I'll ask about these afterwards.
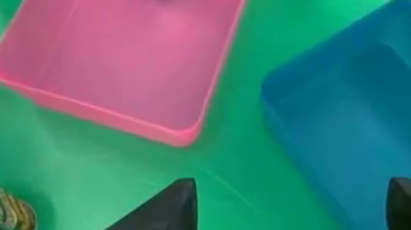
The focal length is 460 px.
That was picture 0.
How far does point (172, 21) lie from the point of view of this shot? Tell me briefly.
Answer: About 49.9 centimeters.
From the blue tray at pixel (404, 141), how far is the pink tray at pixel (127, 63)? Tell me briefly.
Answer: About 29.0 centimeters.
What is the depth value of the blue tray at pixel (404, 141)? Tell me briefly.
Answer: That's 44.1 centimeters.
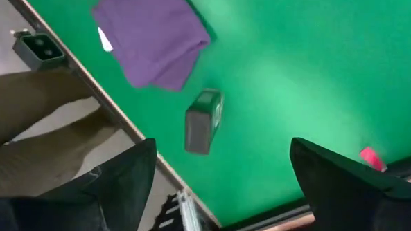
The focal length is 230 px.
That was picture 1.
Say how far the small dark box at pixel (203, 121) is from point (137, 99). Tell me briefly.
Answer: roughly 15.9 centimeters
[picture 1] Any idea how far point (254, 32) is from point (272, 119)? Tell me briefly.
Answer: Best guess: 12.3 centimeters.
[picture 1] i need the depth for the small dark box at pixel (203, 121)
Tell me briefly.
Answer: The small dark box at pixel (203, 121) sits about 25.0 centimeters away.
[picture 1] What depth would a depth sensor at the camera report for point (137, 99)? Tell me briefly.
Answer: Roughly 36.4 centimeters from the viewpoint.
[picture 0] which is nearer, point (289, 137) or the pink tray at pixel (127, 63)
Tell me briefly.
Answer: Point (289, 137), I think.
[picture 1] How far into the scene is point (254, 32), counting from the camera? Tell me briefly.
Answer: Approximately 28.2 centimeters.
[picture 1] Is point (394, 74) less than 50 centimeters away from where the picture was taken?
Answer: Yes
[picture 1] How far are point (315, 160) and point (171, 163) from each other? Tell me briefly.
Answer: Estimated: 33.4 centimeters.
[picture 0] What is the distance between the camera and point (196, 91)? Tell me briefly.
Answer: Looks like 46.7 centimeters.
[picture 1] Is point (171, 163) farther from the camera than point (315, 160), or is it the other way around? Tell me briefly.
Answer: Point (171, 163) lies farther out.
